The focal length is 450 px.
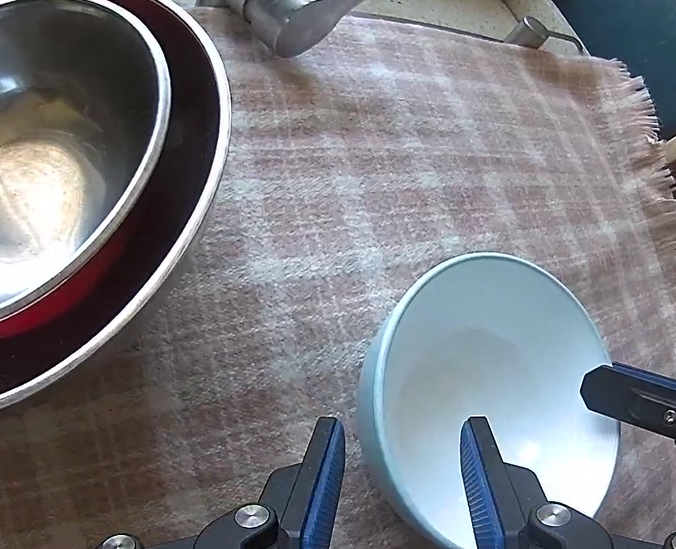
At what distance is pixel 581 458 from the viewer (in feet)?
0.487

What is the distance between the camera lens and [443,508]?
0.134 metres

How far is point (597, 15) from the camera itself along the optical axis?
378 mm

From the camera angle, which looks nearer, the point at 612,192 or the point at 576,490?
the point at 576,490

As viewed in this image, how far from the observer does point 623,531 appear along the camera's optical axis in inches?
7.99

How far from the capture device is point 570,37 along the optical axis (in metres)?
0.346

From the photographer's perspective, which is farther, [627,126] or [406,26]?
[627,126]

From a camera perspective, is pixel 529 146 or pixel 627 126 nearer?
pixel 529 146

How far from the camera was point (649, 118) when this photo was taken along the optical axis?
0.315m

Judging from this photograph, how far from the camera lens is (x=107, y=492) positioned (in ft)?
0.429

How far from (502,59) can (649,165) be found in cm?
15.9

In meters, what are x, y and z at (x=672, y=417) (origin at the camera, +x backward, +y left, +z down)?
(-0.123, -0.118, 0.050)

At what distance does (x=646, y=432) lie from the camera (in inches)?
9.28

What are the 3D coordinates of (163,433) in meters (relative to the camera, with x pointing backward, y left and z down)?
(-0.146, 0.064, 0.054)

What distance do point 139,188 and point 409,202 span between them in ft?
0.489

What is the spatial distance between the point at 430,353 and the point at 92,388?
12.3 cm

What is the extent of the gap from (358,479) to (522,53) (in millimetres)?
347
